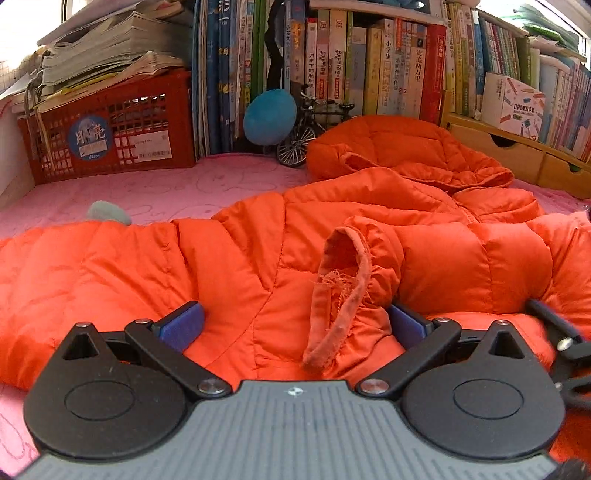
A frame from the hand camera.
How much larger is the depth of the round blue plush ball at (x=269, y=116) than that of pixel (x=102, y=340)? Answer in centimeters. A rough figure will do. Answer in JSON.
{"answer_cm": 25}
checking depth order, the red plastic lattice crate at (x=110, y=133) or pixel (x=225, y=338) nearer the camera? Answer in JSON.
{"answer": "pixel (x=225, y=338)"}
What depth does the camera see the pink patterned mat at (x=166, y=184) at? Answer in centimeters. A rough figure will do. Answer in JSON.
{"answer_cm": 31}
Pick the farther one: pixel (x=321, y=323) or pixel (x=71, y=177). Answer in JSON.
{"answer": "pixel (x=71, y=177)"}
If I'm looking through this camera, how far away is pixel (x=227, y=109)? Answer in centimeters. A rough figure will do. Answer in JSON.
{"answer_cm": 33}
